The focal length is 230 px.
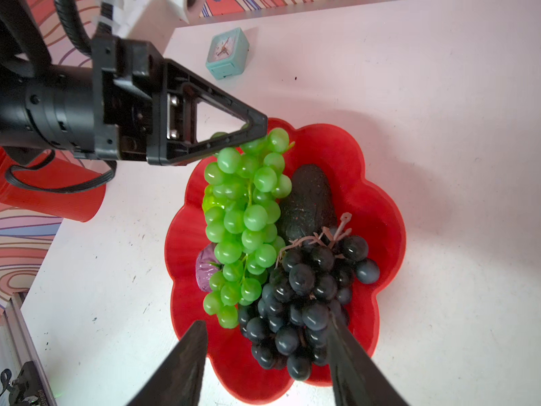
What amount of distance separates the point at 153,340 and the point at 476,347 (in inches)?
14.00

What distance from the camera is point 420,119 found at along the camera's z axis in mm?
241

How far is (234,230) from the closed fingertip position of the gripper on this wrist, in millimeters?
115

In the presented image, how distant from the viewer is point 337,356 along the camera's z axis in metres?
0.082

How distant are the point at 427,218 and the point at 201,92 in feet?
0.734

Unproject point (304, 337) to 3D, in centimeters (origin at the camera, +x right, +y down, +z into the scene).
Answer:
(2.7, 10.1, 18.2)

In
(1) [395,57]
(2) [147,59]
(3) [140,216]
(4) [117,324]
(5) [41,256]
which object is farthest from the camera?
(5) [41,256]

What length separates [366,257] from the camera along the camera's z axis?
0.187m

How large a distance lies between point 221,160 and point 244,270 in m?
0.097

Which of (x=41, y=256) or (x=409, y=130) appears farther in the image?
(x=41, y=256)

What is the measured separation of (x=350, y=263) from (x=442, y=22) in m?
0.281

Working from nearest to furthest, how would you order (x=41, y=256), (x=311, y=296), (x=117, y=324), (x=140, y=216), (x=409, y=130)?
1. (x=311, y=296)
2. (x=409, y=130)
3. (x=117, y=324)
4. (x=140, y=216)
5. (x=41, y=256)

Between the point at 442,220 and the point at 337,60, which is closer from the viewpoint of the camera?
the point at 442,220

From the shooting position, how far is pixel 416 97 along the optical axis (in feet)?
0.819

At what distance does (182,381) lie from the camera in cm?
6.9

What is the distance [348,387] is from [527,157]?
24.6 centimetres

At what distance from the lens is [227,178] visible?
195 mm

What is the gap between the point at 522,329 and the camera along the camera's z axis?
0.169 metres

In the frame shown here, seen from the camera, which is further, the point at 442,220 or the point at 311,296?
the point at 442,220

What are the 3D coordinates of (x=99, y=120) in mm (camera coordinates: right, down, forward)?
(-104, -46, 137)

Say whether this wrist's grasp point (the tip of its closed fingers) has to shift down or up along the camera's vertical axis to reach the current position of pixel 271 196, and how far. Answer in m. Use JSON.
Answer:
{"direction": "up", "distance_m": 0.056}

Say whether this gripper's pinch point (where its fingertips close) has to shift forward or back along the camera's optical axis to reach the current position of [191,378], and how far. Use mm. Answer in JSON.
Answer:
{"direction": "back", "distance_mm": 19}

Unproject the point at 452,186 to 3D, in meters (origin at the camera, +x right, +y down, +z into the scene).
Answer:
(0.169, -0.015, 0.212)

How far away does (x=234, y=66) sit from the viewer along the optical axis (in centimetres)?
37.6

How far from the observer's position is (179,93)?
16.3cm

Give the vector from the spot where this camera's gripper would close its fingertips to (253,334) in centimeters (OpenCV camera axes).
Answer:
(-1.5, 5.3, 9.6)

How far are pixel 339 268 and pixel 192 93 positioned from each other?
0.176 m
